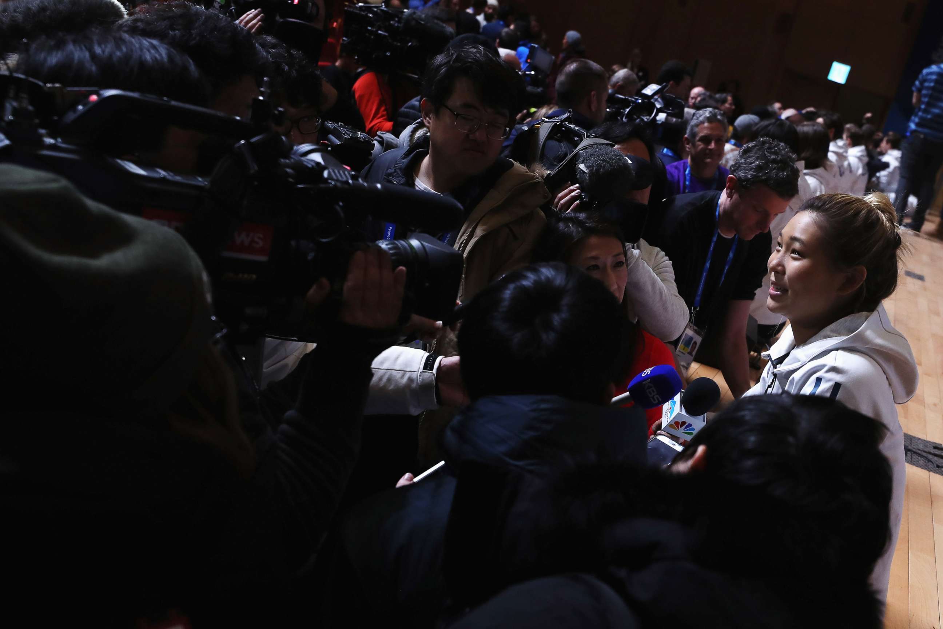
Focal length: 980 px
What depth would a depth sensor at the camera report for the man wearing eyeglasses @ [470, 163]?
2.33 m.
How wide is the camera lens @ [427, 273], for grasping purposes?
0.10 m.
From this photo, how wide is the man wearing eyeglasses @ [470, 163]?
0.42 m.
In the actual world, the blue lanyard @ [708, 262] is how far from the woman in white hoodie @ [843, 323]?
1.09 m.
